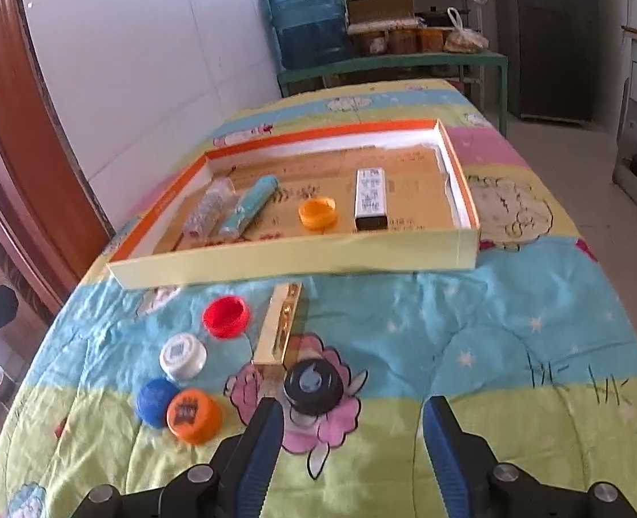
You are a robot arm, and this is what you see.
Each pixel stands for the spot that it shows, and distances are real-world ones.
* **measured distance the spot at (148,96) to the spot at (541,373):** 0.631m
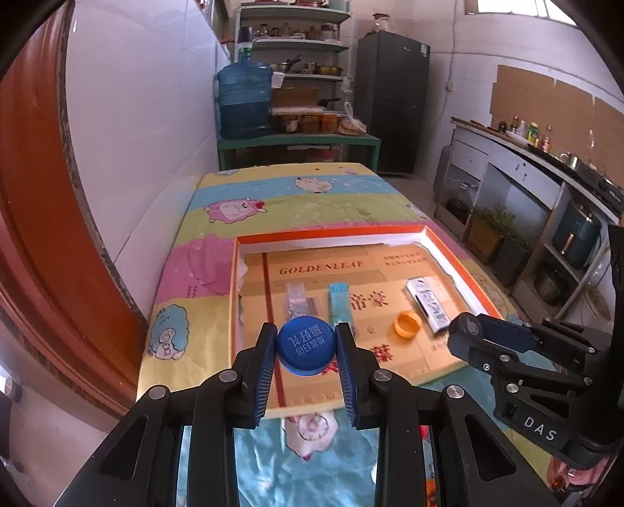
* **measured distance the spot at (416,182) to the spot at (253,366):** 2.508m
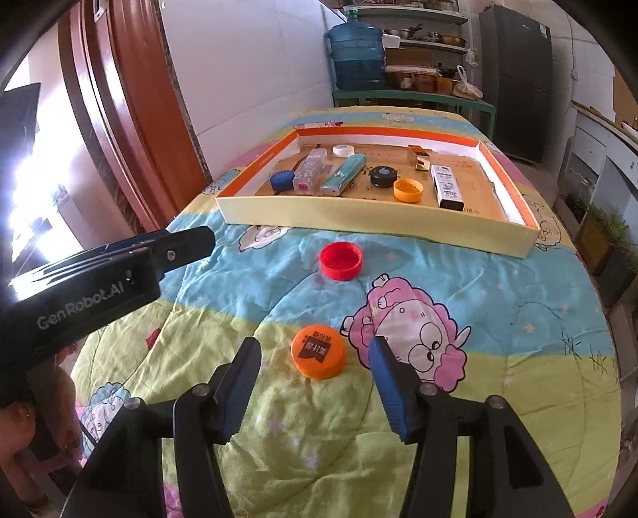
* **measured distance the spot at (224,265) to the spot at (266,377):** 0.106m
